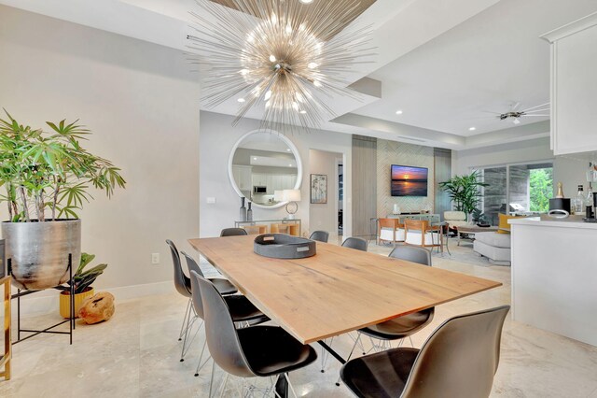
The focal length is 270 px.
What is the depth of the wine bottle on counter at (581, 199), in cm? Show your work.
Endpoints: (582, 184), (577, 214)
Actual size ≈ 31.1 cm
Size in pixels = √((582 - 577)² + (214 - 184)²) = 30 px
Distance from the camera = focal length × actual size / size in pixels = 270 × 31.1 / 30 = 279.9 cm
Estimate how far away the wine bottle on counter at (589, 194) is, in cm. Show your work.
Endpoints: (591, 181), (589, 205)
Actual size ≈ 19.6 cm
Size in pixels = √((591 - 589)² + (205 - 181)²) = 24 px
Distance from the camera = focal length × actual size / size in pixels = 270 × 19.6 / 24 = 220.5 cm
